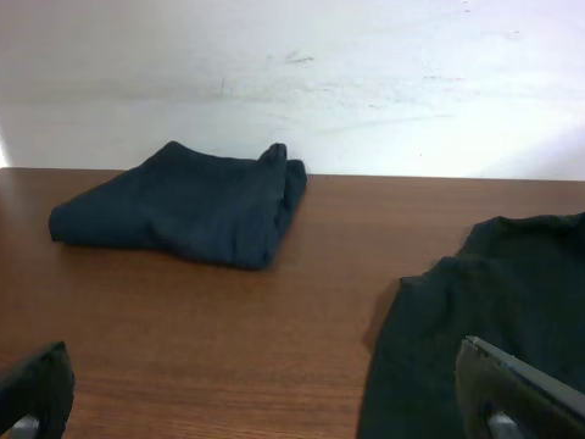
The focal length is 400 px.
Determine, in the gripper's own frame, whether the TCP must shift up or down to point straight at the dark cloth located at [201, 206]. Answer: down
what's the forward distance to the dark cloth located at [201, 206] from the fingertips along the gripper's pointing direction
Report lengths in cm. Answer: 36.2cm
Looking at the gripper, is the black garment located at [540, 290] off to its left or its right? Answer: right
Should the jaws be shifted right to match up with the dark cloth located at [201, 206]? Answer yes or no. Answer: no
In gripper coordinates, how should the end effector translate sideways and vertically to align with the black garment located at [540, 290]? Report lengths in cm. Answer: right by 25.5cm, down by 14.7cm
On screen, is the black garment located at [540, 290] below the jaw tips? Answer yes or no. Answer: no
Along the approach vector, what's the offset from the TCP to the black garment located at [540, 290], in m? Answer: 0.228m
